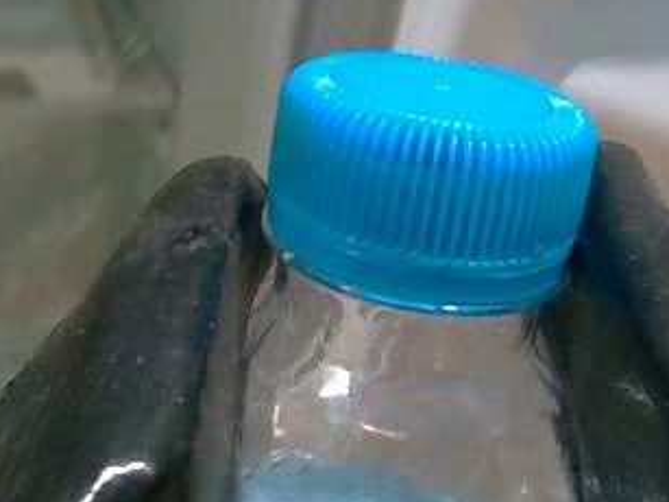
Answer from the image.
1. Depth of the blue cap at <432, 177> from the viewer?
about 7.3 centimeters
2. Which lies at a shorter distance from the camera: the spot at pixel <157, 86> or the spot at pixel <611, 182>?
the spot at pixel <611, 182>
3. Give me the depth of the spot at pixel <572, 129>.
about 7.8 centimeters
4. Distance of the spot at pixel <550, 118> from the lens?
about 8.0 centimeters
5. Find out if the spot at pixel <360, 193> is farther than 20 centimeters from the camera
True or false?
false
6. Estimate depth: the spot at pixel <288, 118>.
about 8.2 centimeters
7. What's the depth to the spot at pixel <79, 356>?
about 6.6 centimeters
8. Next, the distance between the spot at pixel <157, 86> and the blue cap at <432, 177>.
about 36.0 centimeters
